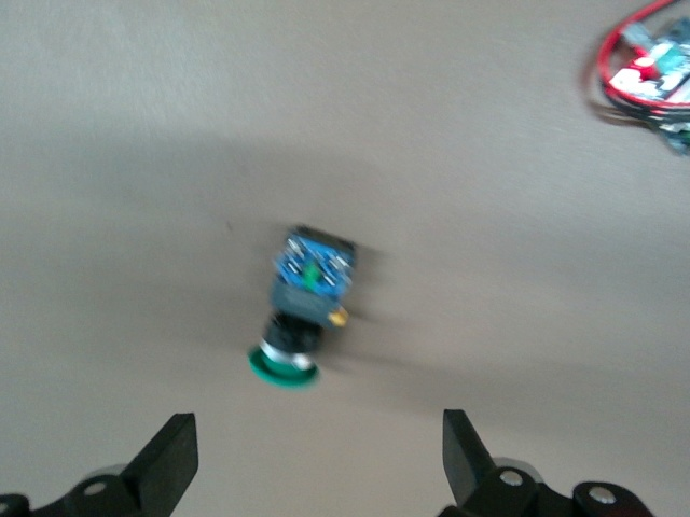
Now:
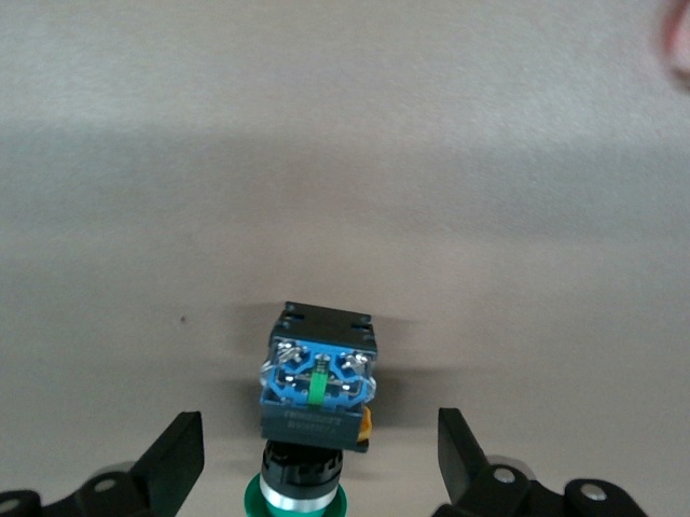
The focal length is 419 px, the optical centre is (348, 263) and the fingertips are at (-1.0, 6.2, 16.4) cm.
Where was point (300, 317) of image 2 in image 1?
[308, 231]
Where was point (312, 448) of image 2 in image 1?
[301, 320]
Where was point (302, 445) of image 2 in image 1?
[295, 316]
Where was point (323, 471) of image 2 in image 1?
[304, 335]
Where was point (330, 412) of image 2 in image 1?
[317, 295]
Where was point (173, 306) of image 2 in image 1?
[222, 214]
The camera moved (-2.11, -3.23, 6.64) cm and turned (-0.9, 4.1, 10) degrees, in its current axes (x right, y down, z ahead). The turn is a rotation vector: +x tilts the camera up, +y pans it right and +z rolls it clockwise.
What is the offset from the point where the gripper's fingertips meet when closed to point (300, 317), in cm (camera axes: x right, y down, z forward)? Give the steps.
Match in image 1: (308, 231)
Lens distortion: small
Without the rotation = (308, 231) rotated by (0.9, -4.1, -10) degrees = (272, 234)
Parallax in y = 234 − 317 = -83 px
Pixels from centre = 234 − 263 = -29 px
Depth = (focal length × move down − pixels from centre × move ahead) / parallax = (419 × (-3.23) − (-29) × 6.64) / (-83) = (-1353.37 − (-192.56)) / (-83) = -1160.81 / (-83) = 14.0 cm
Right of the camera = (x − centre x) × depth / focal length = (300 − 348) × 14.0 / 419 = -1.6 cm
Down from the camera = (y − centre y) × depth / focal length = (317 − 263) × 14.0 / 419 = 1.8 cm
Offset = (right, down, depth) − fingertips = (-1.6, 1.8, 14.0) − (-1.0, 6.2, 16.4) = (-0.6, -4.4, -2.4) cm
Between the fingers? no
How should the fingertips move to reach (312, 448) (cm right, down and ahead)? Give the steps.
Match in image 1: (301, 320)
Lens distortion: small
Without the rotation = (301, 320) rotated by (0.9, -4.1, -10) degrees = (281, 324)
Parallax in y = 324 − 448 = -124 px
Pixels from centre = 324 − 263 = 61 px
Depth = (focal length × move down − pixels from centre × move ahead) / parallax = (419 × (-3.23) − 61 × 6.64) / (-124) = (-1353.37 − 405.04) / (-124) = -1758.41 / (-124) = 14.2 cm
Right of the camera = (x − centre x) × depth / focal length = (312 − 348) × 14.2 / 419 = -1.2 cm
Down from the camera = (y − centre y) × depth / focal length = (448 − 263) × 14.2 / 419 = 6.3 cm
Offset = (right, down, depth) − fingertips = (-1.2, 6.3, 14.2) − (-1.0, 6.2, 16.4) = (-0.2, 0.1, -2.2) cm
Between the fingers? yes
